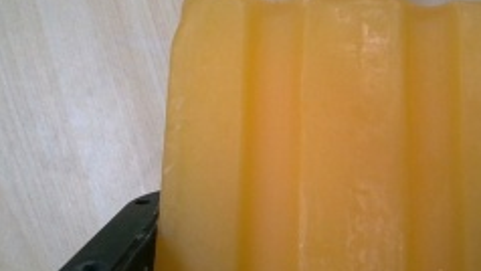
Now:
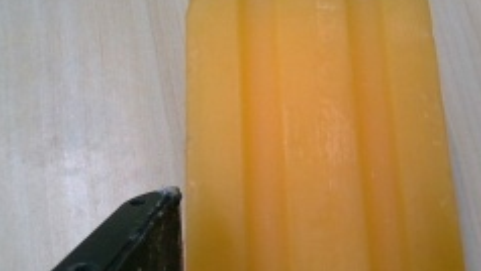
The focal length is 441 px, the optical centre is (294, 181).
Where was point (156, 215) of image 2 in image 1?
on the gripper
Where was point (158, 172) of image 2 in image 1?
out of view
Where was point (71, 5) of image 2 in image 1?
out of view
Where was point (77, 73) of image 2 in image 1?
out of view
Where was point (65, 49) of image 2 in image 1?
out of view
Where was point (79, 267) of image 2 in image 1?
on the gripper
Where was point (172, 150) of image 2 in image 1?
out of view
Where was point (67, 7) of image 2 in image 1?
out of view
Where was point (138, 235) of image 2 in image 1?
on the gripper
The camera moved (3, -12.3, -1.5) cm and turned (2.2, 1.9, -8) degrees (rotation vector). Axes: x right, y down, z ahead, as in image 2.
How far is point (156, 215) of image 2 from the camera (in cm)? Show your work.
Same point in image 1: it moves with the camera, so can't triangulate
Depth by eye: about 8.4 cm
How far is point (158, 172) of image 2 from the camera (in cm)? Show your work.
Same point in image 1: out of view, so can't triangulate
Depth by eye: about 19.9 cm
